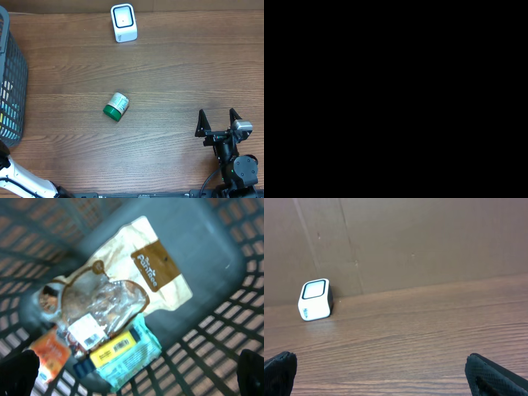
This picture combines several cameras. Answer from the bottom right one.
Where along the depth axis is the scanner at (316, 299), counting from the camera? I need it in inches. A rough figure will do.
about 20 in

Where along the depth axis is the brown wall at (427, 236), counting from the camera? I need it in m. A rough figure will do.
about 0.56 m

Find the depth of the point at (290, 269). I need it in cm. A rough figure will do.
about 62 cm

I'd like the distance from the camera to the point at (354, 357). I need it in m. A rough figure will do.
about 0.36 m

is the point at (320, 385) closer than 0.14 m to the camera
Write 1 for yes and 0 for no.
0

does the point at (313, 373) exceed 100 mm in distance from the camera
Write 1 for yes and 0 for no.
1

